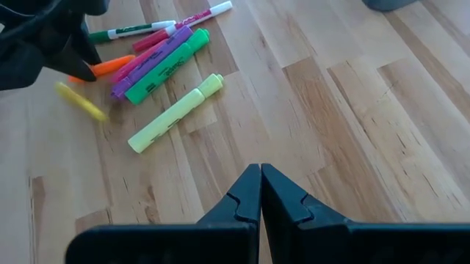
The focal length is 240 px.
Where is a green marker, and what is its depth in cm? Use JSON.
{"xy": [164, 70], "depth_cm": 27.3}
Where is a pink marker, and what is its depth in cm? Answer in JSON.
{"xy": [125, 70], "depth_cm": 28.6}
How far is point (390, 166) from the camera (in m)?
0.221
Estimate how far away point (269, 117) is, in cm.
25.3
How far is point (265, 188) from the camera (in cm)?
8.6
